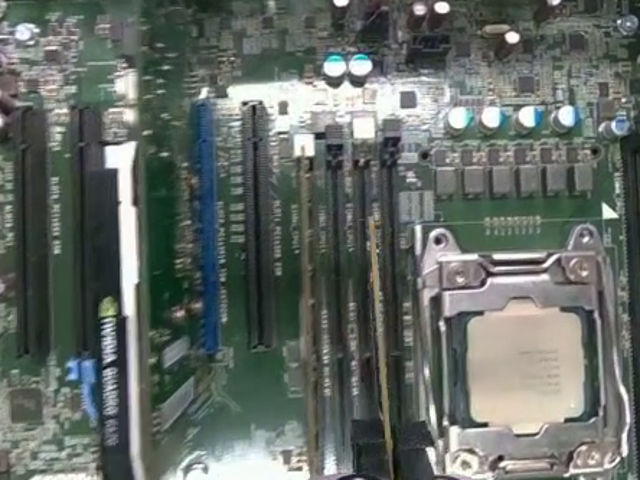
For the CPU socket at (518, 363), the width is 7.6 cm.
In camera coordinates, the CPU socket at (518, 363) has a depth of 20.8 cm.
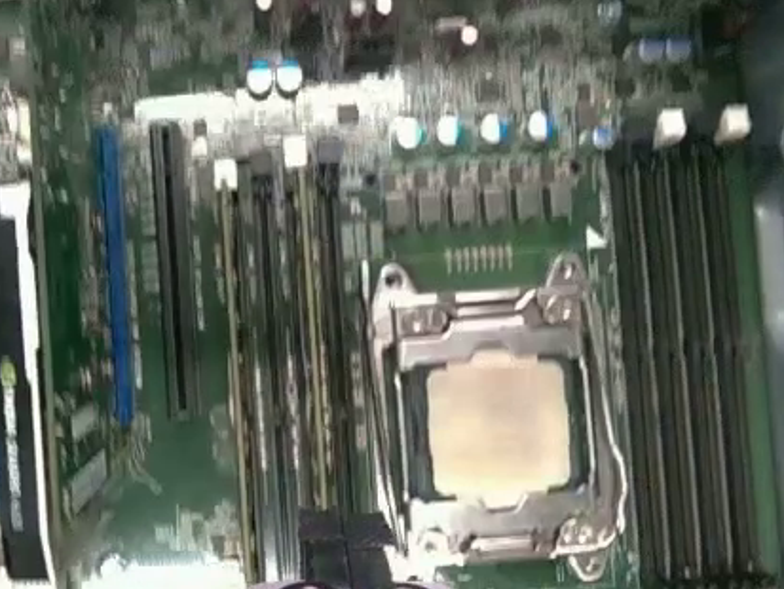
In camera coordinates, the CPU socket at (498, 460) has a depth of 22.9 cm.
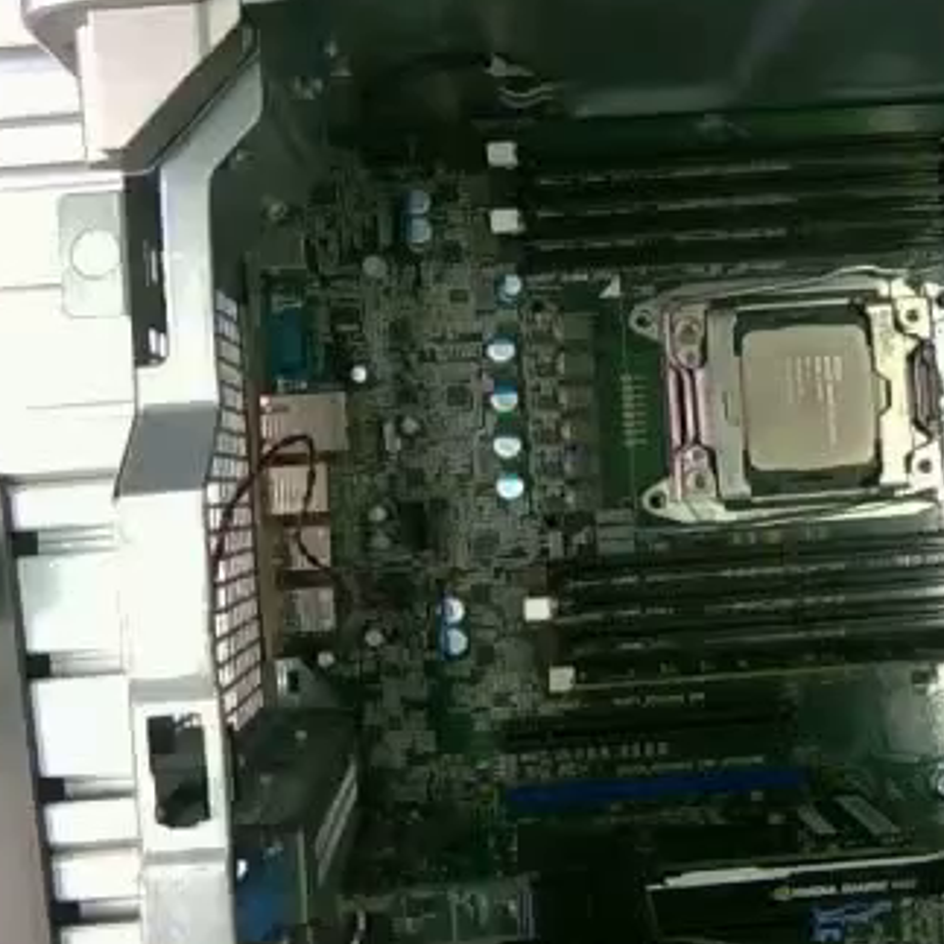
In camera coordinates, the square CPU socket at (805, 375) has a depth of 35.2 cm.
